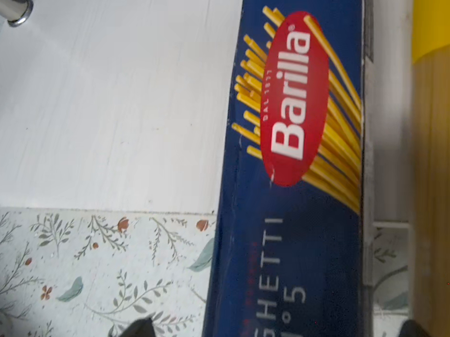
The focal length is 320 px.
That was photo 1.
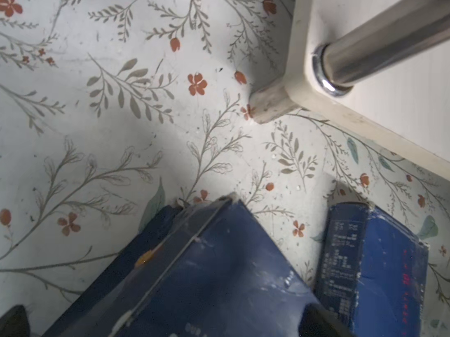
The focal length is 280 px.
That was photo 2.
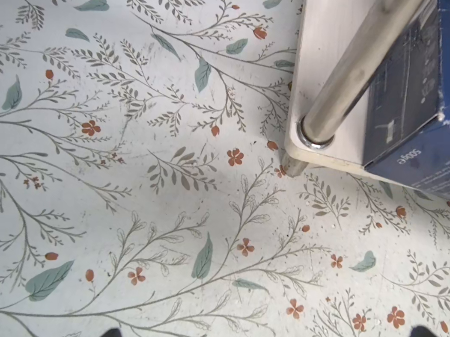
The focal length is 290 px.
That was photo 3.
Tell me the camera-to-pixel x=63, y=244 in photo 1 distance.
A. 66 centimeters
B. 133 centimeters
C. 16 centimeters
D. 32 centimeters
D.
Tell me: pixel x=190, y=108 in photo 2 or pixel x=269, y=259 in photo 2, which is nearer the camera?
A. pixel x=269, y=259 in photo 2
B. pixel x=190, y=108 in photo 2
A.
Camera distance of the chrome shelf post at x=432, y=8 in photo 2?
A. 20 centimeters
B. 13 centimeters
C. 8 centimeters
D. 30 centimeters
B.
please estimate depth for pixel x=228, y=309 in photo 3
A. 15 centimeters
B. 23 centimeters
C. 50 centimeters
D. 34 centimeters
B.
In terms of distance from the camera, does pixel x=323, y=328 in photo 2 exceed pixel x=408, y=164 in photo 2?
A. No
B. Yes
A.
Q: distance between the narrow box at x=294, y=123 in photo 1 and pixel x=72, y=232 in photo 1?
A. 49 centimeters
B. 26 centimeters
B.
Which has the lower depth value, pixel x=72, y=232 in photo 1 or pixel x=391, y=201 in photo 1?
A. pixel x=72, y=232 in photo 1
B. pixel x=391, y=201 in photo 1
B.
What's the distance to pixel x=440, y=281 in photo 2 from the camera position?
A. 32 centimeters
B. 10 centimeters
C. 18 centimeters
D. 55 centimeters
A.
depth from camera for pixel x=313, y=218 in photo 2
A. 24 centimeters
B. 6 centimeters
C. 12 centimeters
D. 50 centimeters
A.
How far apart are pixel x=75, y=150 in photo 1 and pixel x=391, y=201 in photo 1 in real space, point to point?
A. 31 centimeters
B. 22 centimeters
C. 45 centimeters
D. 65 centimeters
B.
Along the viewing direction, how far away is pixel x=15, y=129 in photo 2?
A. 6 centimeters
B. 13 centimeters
B.
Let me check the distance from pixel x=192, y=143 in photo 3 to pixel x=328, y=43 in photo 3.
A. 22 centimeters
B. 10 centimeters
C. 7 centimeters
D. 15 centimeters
D.
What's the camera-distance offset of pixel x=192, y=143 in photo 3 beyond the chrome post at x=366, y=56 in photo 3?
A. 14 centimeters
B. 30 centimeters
A.
